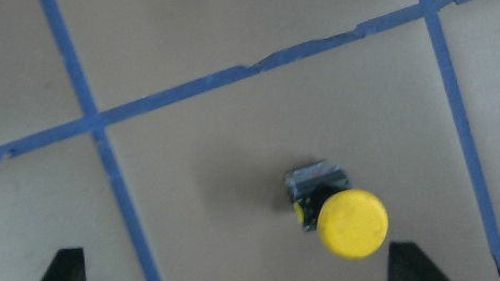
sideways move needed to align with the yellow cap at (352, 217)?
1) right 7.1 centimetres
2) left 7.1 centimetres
1)
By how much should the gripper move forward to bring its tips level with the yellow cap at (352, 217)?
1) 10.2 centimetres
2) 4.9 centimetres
1)
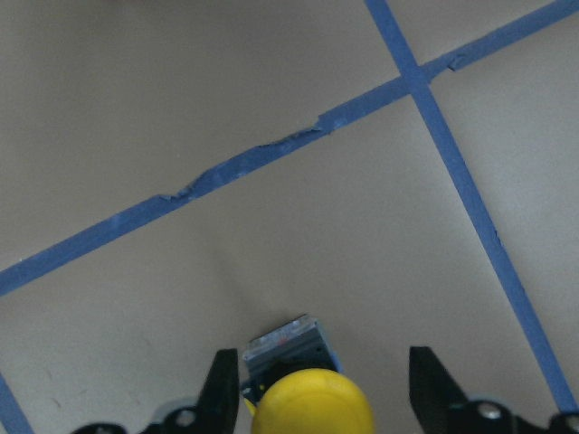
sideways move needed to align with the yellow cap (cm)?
left 0.6 centimetres
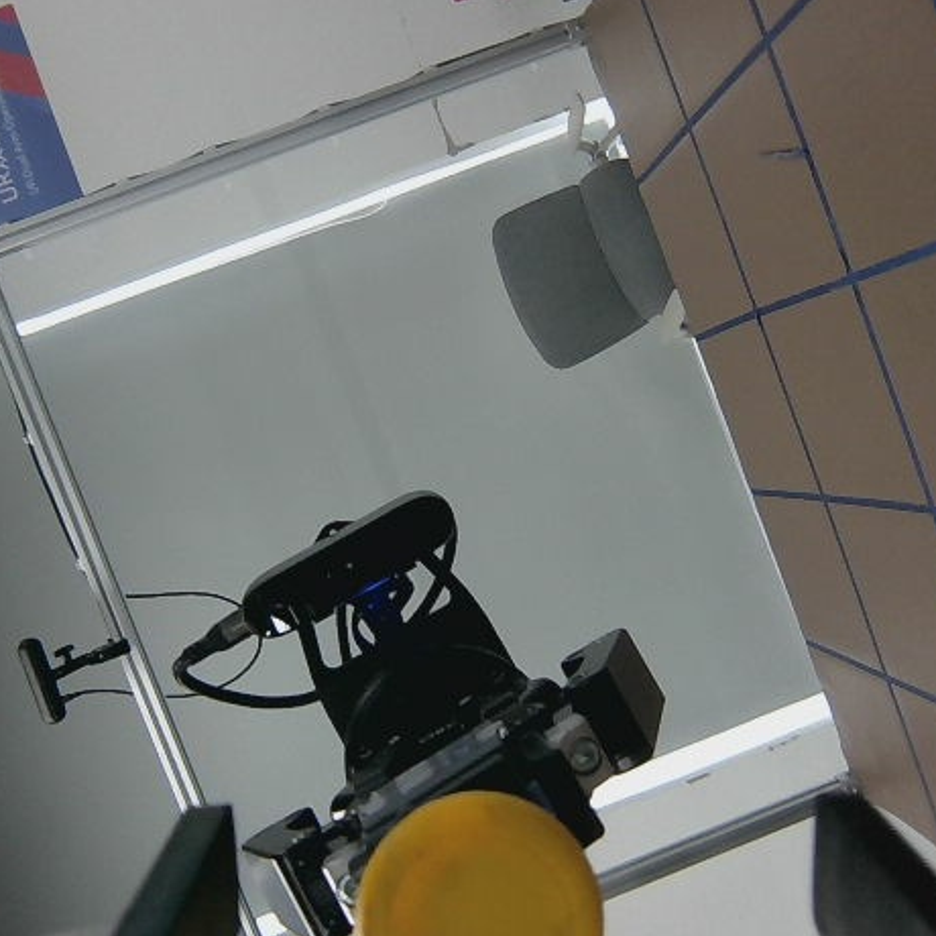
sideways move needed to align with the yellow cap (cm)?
left 0.6 centimetres
